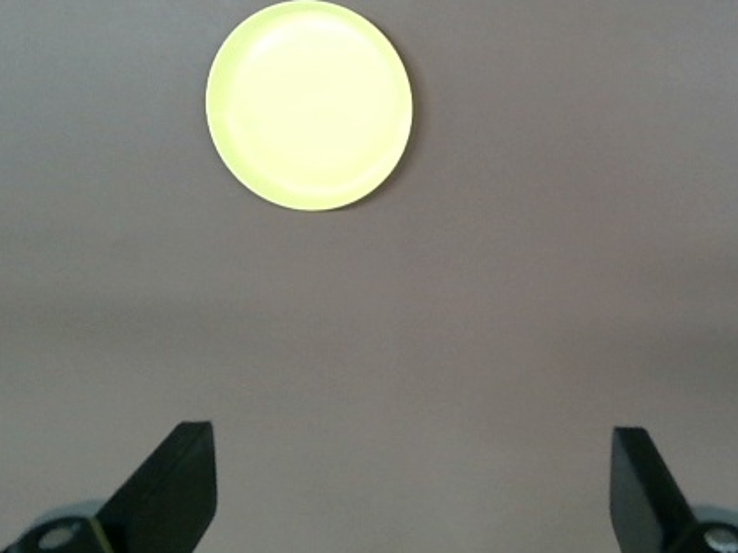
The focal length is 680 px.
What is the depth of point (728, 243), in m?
0.619
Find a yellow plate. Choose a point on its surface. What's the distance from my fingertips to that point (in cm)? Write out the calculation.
Where the fingertips would meet: pixel (420, 443), depth ≈ 16.4 cm
Yellow plate: pixel (307, 95), depth ≈ 60.9 cm
Forward = object depth - fingertip depth = 60.9 - 16.4 = 44.5 cm
Right of the fingertips ≈ -13.1 cm
Down from the fingertips ≈ -15.3 cm
Distance = sqrt(forward^2 + right^2 + down^2) = sqrt(44.5^2 + (-13.1)^2 + (-15.3)^2) = 48.8 cm
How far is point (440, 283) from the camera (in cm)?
63.6
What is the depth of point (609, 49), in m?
0.597
